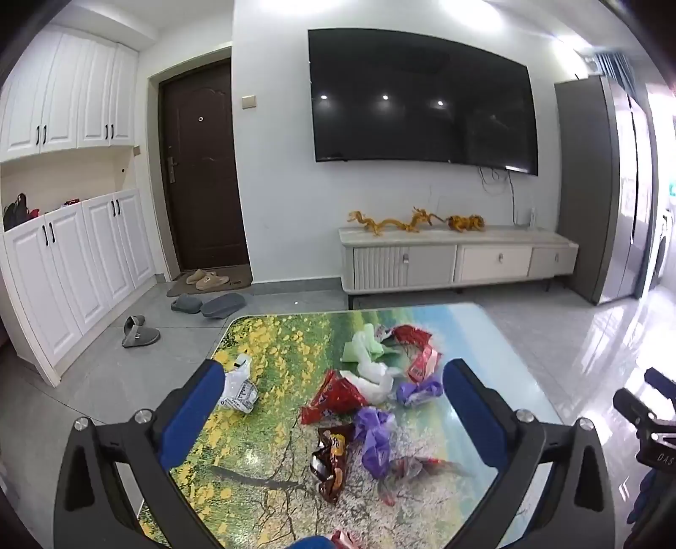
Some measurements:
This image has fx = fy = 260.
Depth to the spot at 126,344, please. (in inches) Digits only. 45.5
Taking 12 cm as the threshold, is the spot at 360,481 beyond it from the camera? Yes.
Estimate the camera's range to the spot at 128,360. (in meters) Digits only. 1.064
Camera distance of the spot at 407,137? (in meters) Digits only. 1.267
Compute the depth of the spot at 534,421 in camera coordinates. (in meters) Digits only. 0.056
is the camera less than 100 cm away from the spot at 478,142 No.
